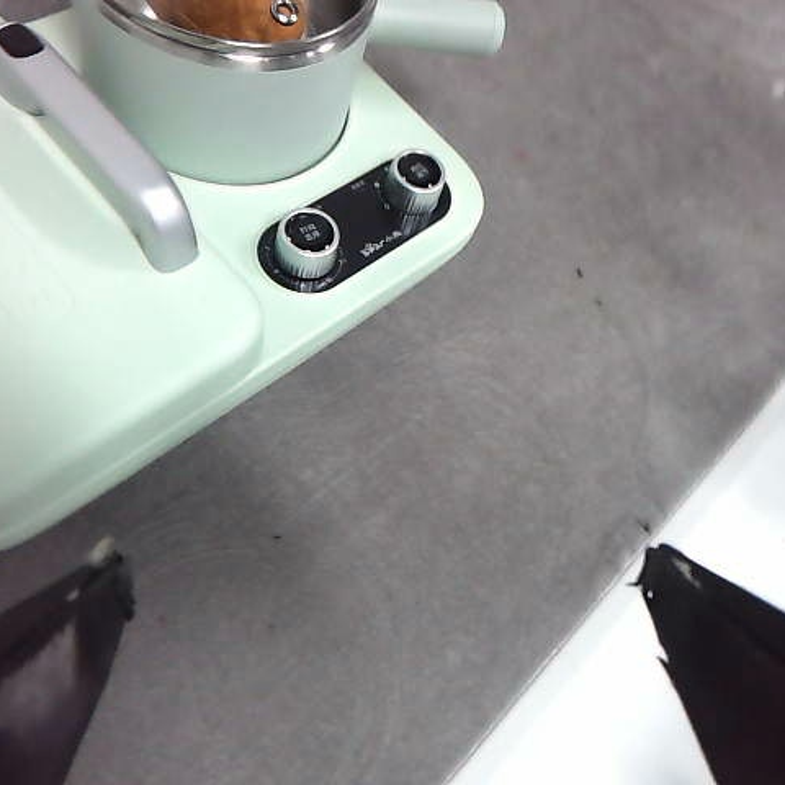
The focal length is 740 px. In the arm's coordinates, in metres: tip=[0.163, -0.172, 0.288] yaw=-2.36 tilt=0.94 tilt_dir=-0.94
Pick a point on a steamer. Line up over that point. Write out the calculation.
Steamer: at (219, 115)
Going straight down, the gripper lands at: (277, 759)
Error right in the picture: about -0.059 m
Error up in the picture: about 0.271 m
Picture right, in the arm's axes = (cos(yaw), sin(yaw)) = (cos(-2.36), sin(-2.36)) = (-0.710, -0.704)
Picture up, in the arm's axes = (-sin(yaw), cos(yaw)) = (0.704, -0.710)
Move = error right * picture right + error up * picture up = -0.059 * (-0.710, -0.704) + 0.271 * (0.704, -0.710) = (0.233, -0.151) m
Goal = tip + move = (0.163, -0.172) + (0.233, -0.151) = (0.396, -0.323) m
Length of the move = sqrt(0.233^2 + (-0.151)^2) = 0.278 m
Already lined up (within 0.02 m)? 0.278 >= 0.02, so no
